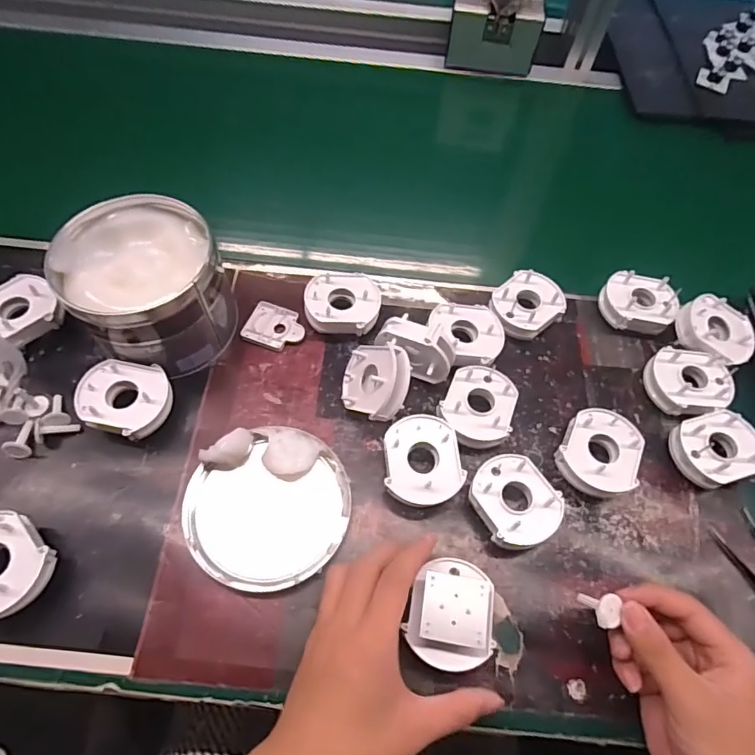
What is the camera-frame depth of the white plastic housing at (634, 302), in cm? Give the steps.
Edge pixels: (597, 302), (679, 302)
Real size across the view: about 8.3 cm
Apparent size = 679 - 597 = 82 px
Focal length: about 500 px
Distance from the camera = focal length * real size / apparent size = 500 * 8.3 / 82 = 50.6 cm
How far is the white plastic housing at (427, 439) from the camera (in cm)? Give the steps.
Edge pixels: (423, 414), (423, 508)
Real size across the view: about 7.7 cm
Apparent size = 508 - 414 = 94 px
Distance from the camera = focal length * real size / apparent size = 500 * 7.7 / 94 = 41.0 cm
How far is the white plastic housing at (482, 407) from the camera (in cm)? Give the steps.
Edge pixels: (477, 365), (477, 449)
Real size across the view: about 7.4 cm
Apparent size = 449 - 365 = 84 px
Distance from the camera = focal length * real size / apparent size = 500 * 7.4 / 84 = 44.0 cm
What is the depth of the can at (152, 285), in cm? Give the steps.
Edge pixels: (46, 280), (229, 281)
Real size across the view: about 16.3 cm
Apparent size = sqrt((229 - 46)^2 + (281 - 280)^2) = 183 px
Distance from the camera = focal length * real size / apparent size = 500 * 16.3 / 183 = 44.5 cm
